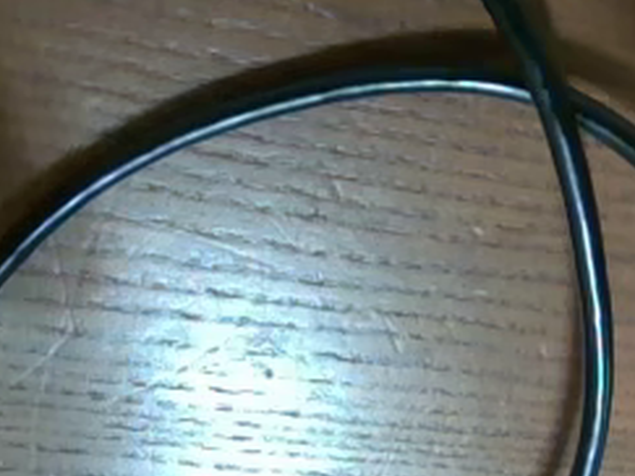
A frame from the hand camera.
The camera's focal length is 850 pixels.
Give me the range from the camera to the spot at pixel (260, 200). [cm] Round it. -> About 13 cm.
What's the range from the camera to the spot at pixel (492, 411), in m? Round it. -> Around 0.15 m.
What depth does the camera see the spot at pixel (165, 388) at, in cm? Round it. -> Maybe 14 cm.
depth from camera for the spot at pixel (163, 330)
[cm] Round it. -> 13 cm, roughly.
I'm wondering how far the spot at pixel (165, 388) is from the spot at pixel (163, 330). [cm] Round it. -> Looks like 1 cm.
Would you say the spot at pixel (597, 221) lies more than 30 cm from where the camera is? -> Nope
